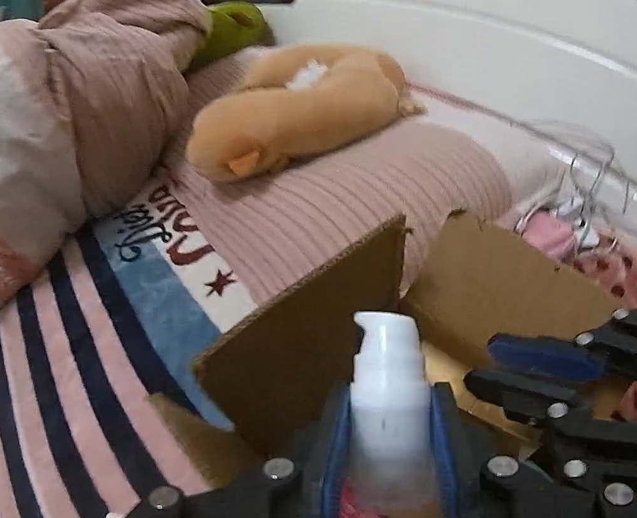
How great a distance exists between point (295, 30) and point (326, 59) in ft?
1.151

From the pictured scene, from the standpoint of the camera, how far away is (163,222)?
20.65 inches

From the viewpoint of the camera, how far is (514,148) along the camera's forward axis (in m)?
0.415

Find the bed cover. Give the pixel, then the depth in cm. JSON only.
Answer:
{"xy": [163, 226], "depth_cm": 52.0}

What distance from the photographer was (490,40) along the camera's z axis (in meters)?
0.486

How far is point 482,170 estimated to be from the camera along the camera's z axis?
383 mm

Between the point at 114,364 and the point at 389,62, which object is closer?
the point at 114,364

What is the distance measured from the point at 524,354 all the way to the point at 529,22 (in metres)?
0.521

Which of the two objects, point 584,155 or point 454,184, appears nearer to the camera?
point 454,184

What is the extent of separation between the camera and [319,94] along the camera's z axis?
17.53 inches

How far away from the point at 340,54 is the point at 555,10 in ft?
1.093

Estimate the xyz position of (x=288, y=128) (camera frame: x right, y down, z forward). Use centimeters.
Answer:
(-3.8, -14.6, 41.7)

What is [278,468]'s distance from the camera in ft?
0.256

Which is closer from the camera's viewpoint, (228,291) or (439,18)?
(228,291)

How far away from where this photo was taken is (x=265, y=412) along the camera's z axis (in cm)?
19.2

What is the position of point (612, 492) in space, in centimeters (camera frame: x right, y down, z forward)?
(5.8, 4.8, 5.1)

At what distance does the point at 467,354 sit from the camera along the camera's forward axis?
0.219m

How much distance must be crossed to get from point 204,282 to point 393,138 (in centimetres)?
27.6
